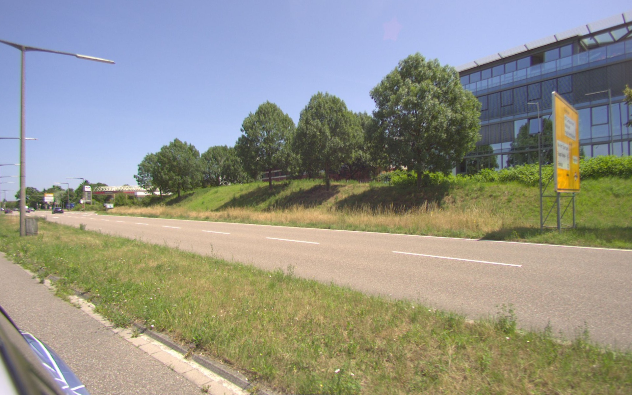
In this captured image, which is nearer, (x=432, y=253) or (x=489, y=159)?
(x=432, y=253)

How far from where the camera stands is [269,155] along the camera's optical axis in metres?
38.9

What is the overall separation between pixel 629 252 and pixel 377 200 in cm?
1876

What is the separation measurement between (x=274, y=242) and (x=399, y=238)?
4605 mm

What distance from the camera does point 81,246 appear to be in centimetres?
1092

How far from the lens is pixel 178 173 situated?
193 ft

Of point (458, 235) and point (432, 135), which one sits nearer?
point (458, 235)

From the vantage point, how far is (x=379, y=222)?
16012 millimetres

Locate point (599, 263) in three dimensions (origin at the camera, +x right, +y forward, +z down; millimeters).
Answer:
(6046, 6876, 1362)

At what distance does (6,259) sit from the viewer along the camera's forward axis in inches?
374

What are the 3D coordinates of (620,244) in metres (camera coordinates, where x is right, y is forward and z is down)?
(8.24, 8.73, 1.25)

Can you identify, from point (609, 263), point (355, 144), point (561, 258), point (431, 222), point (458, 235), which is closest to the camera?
point (609, 263)

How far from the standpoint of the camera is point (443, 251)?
904cm

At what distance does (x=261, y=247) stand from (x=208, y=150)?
6497 centimetres

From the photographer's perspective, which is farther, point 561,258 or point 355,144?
point 355,144

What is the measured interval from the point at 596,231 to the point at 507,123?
2708 cm

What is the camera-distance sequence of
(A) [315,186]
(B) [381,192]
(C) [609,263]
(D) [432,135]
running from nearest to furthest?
(C) [609,263], (D) [432,135], (B) [381,192], (A) [315,186]

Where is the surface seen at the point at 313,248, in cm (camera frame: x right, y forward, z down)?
(7, 1037, 159)

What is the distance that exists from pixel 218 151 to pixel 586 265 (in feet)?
225

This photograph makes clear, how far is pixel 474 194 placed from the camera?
73.6 ft

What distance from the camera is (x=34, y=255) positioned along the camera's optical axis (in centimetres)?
924

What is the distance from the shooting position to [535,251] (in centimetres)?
845

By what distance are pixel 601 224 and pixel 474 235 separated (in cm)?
664
